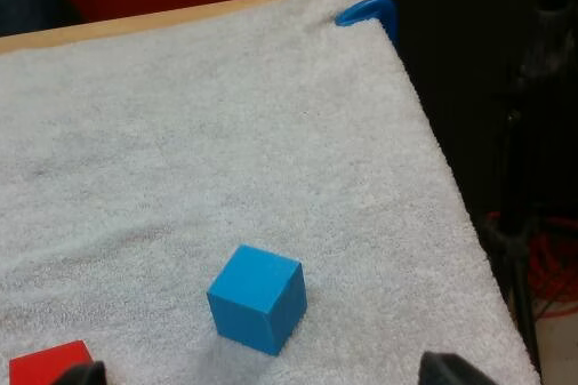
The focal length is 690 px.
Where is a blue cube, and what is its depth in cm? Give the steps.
Pixel: (256, 296)
Edge pixels: (239, 342), (275, 254)
Size in pixels = sqrt((275 - 239)^2 + (342 - 254)^2) = 95 px
Real size ≈ 5.4 cm
Distance = focal length * real size / size in pixels = 690 * 5.4 / 95 = 39.2 cm
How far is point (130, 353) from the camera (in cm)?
40.3
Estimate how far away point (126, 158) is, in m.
0.531
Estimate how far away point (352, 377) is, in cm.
37.2
